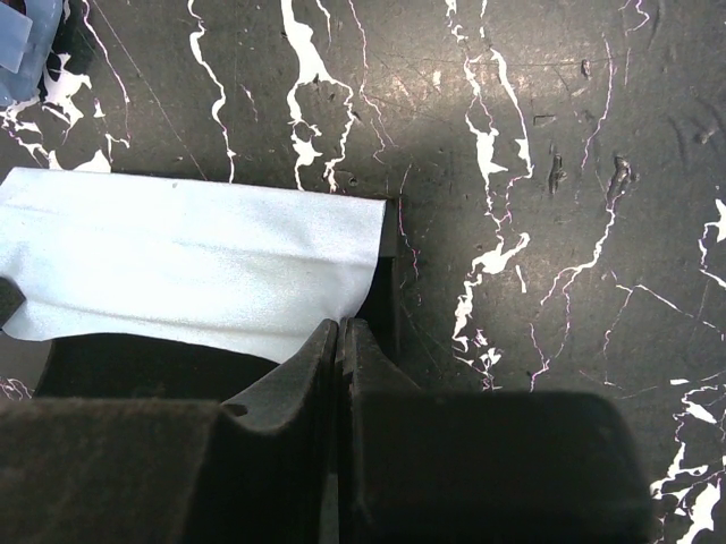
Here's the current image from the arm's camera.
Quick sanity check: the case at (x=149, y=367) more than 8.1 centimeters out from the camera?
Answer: yes
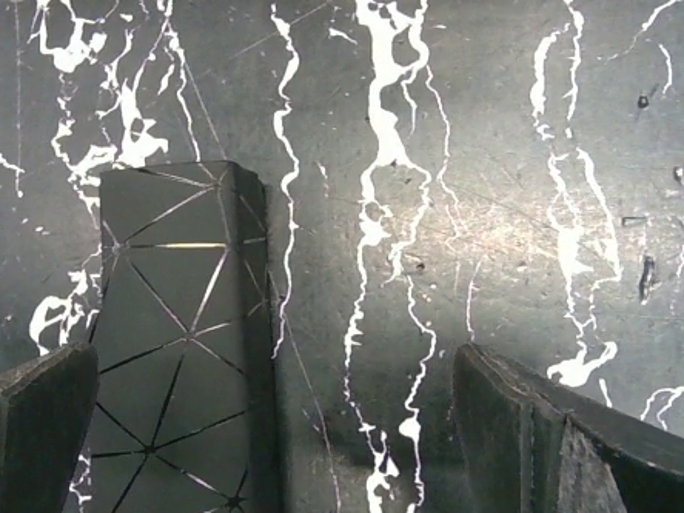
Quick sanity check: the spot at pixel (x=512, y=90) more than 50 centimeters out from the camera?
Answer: no
